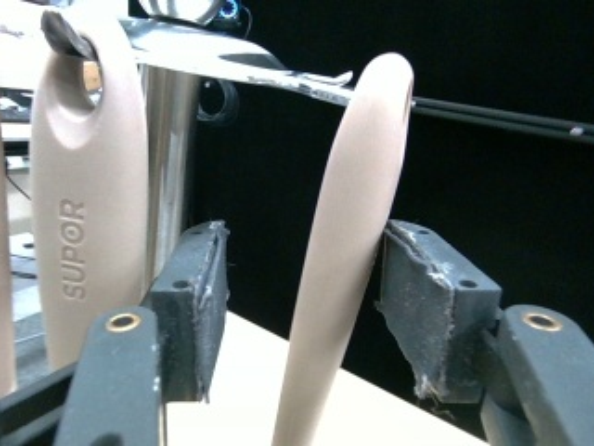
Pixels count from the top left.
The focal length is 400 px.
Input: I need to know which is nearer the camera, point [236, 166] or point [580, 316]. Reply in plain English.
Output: The closer one is point [580, 316].
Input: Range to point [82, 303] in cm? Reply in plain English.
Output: The depth is 7.0 centimeters.
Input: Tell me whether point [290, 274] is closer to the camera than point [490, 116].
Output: Nope
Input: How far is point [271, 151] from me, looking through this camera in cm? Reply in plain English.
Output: 135.5 centimeters.
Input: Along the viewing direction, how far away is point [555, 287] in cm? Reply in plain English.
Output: It's roughly 109.3 centimeters from the lens.
